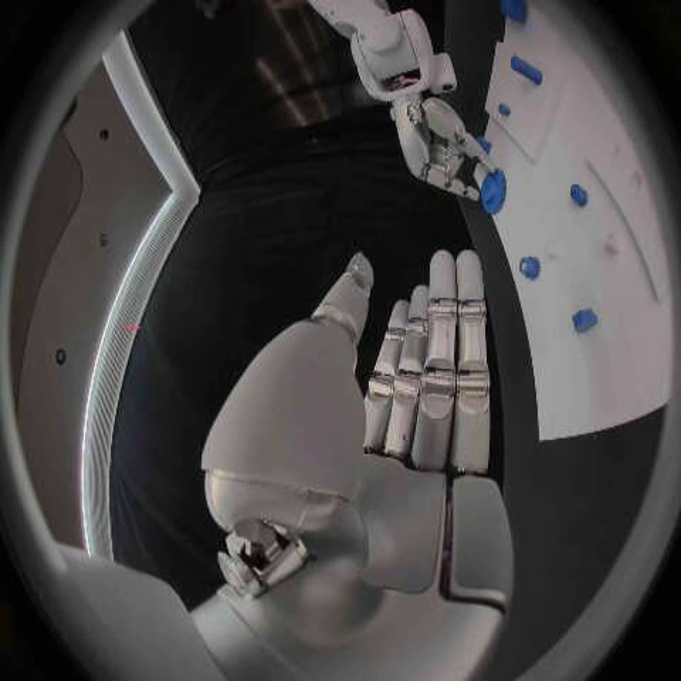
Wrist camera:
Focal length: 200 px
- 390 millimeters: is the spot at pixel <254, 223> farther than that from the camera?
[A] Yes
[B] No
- [A] Yes
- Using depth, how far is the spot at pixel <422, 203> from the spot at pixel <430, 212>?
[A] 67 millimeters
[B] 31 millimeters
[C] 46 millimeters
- [A] 67 millimeters
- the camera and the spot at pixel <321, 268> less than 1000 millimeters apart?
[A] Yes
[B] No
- [A] Yes
